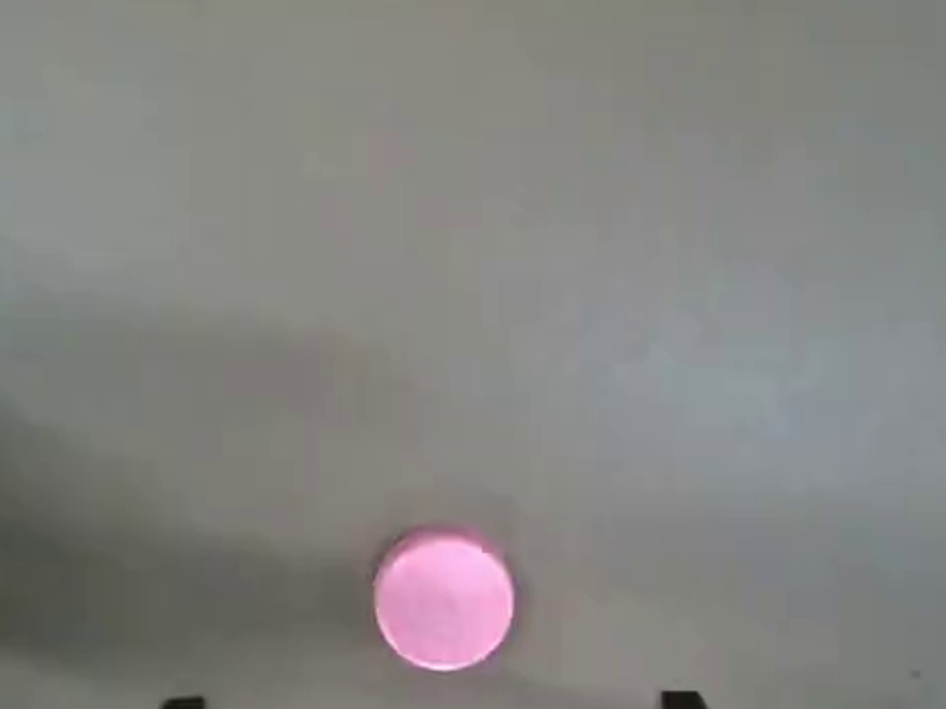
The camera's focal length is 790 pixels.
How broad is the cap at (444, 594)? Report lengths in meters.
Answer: 0.041 m.
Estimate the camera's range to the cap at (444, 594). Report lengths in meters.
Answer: 0.229 m.
